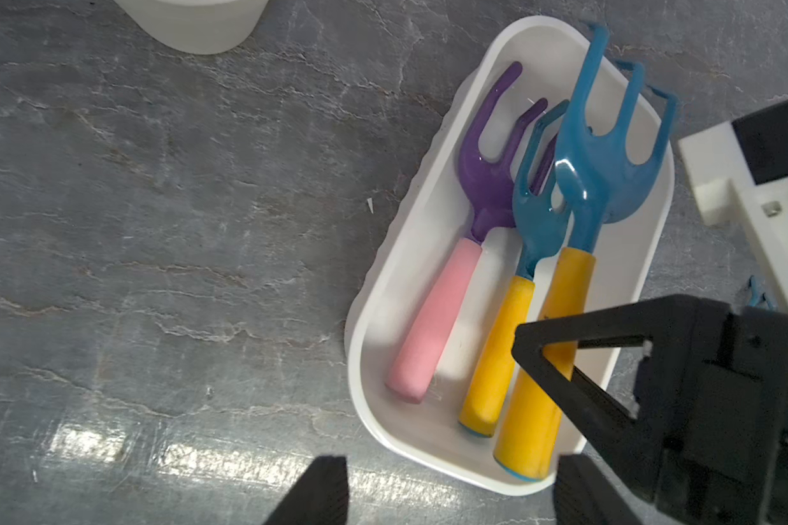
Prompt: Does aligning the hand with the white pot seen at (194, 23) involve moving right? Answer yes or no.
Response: no

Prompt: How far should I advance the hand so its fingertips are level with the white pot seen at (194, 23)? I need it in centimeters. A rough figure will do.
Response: 13 centimeters

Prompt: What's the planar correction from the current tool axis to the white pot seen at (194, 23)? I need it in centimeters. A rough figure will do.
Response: left by 10 centimeters and up by 8 centimeters

